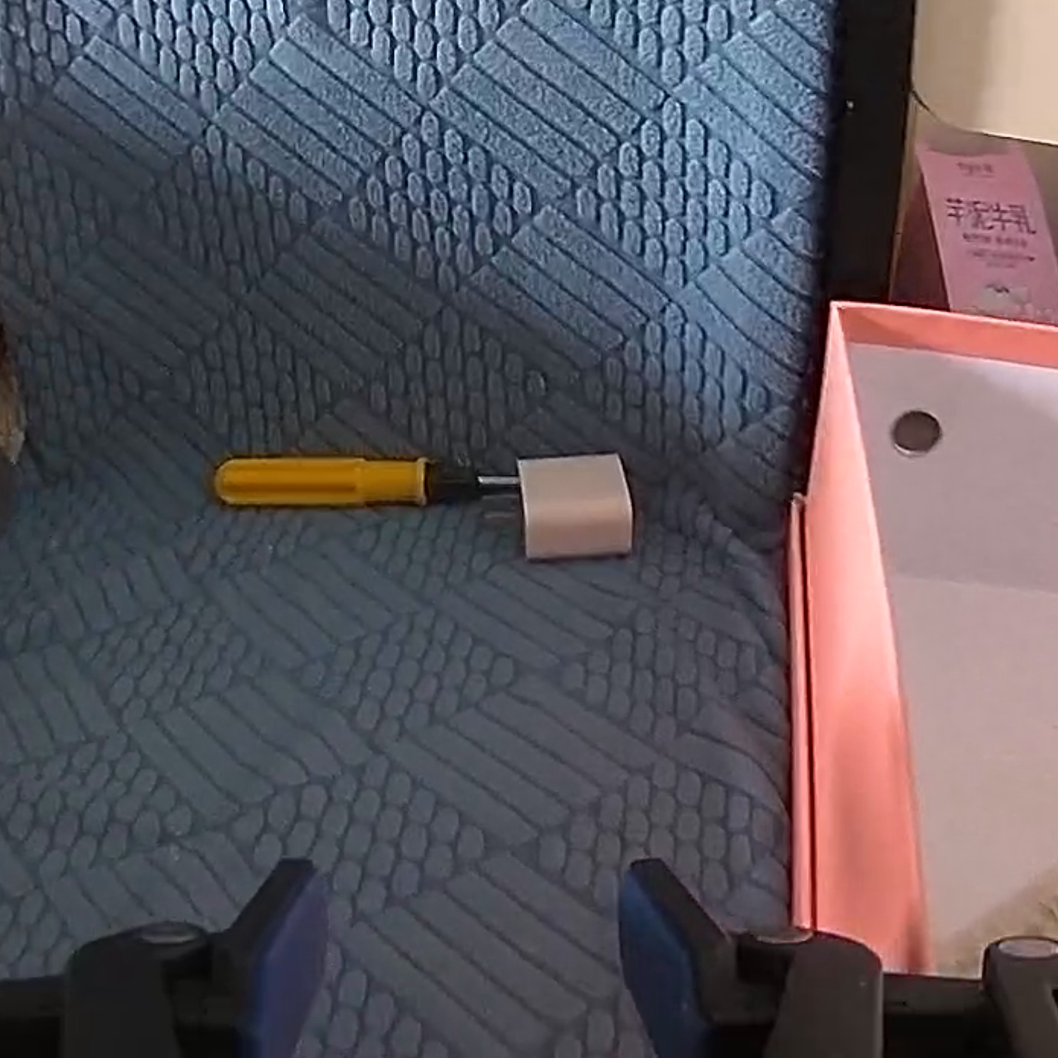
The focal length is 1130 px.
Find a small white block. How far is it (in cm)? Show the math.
Position in the image: (574, 501)
Opposite edges: (523, 510), (631, 504)
Span in the image = √((631 - 523)² + (510 - 504)²) = 108 px
Actual span ≈ 4.3 cm
Distance from the camera = focal length · actual span / span in the image = 1130 · 4.3 / 108 = 45.0 cm
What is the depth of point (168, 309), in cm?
46.3
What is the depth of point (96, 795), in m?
0.373
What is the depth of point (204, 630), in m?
0.435
